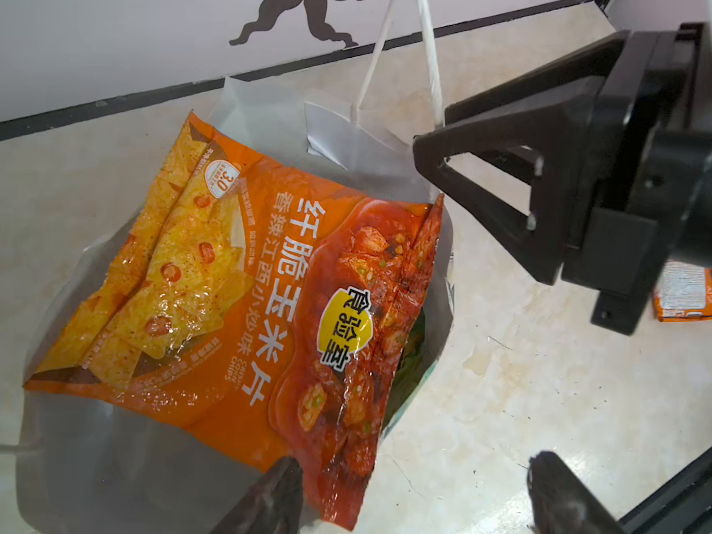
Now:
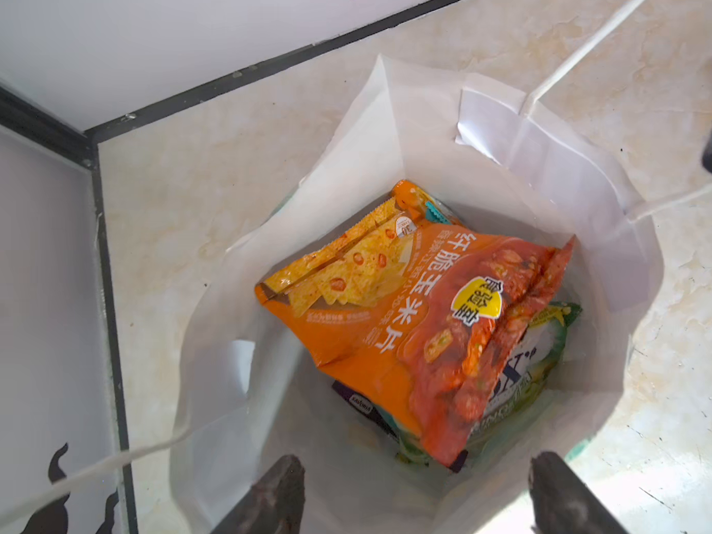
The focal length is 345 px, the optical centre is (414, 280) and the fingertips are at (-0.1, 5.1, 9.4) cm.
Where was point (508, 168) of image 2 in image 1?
[353, 171]
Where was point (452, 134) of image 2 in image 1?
[305, 145]
